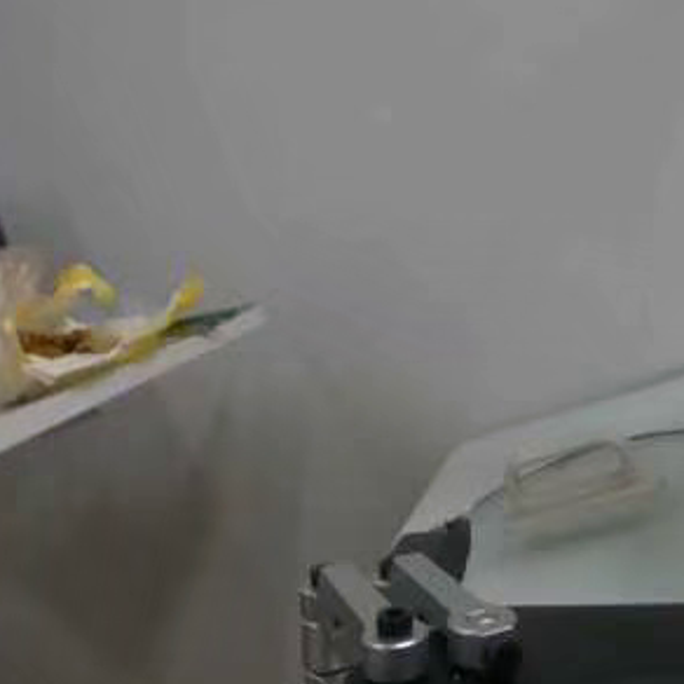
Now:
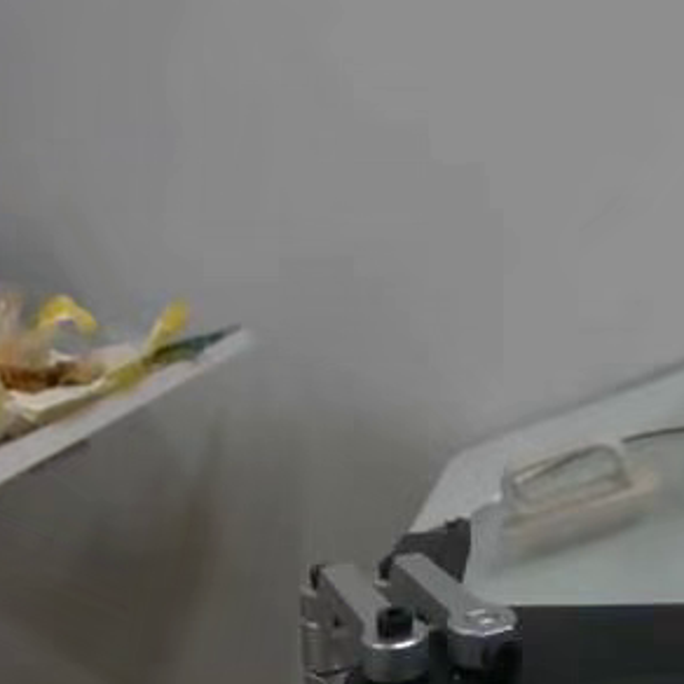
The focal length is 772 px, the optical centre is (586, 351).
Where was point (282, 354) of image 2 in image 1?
[292, 335]
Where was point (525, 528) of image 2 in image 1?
[528, 521]
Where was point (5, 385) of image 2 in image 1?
[24, 348]
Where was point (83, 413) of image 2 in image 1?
[98, 381]
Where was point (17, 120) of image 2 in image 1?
[44, 89]
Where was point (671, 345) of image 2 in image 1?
[678, 348]
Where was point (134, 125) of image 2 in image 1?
[159, 100]
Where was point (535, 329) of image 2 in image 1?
[544, 324]
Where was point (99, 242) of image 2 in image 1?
[117, 214]
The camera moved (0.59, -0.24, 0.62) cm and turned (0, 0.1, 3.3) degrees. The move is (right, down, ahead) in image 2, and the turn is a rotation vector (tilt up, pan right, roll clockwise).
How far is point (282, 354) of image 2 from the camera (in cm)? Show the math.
Same point in image 1: (292, 335)
Lens distortion: small
Corrected for the turn = (292, 335) rotated by (0, -0.1, -3.3) degrees = (290, 352)
Disparity in x = 290 - 282 = 8 px, too small to triangulate
Estimated depth: about 83.5 cm
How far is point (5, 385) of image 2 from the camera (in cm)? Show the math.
Same point in image 1: (24, 348)
Lens distortion: too large to triangulate
Estimated depth: about 47.9 cm
